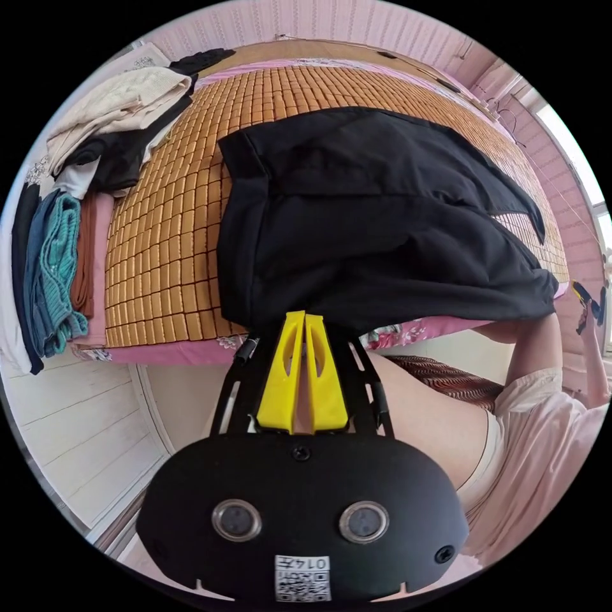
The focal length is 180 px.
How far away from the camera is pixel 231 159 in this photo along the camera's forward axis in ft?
0.721

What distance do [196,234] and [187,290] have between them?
95mm

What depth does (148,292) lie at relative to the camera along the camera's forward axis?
24.9 cm

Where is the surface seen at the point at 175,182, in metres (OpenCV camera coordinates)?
(-0.273, -0.264, 0.245)

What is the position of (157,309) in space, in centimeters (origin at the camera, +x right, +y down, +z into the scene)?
(-26.8, -0.5, 25.0)

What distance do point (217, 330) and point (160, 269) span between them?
0.161 meters

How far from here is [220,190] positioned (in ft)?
0.815

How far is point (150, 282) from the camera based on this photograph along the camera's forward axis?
250mm

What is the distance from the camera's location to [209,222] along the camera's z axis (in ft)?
0.816

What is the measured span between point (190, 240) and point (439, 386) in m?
0.699

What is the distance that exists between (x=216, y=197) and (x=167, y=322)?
230 millimetres

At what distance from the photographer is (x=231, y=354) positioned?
10.79 inches

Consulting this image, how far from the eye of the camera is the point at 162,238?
24.6 cm

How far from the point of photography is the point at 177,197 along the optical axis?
0.799ft

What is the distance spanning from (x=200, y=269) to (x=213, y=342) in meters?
0.118

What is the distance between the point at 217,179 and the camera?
0.803ft

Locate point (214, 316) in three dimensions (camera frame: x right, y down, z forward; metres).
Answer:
(-0.146, 0.007, 0.253)

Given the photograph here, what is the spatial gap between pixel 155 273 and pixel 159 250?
4.3 centimetres
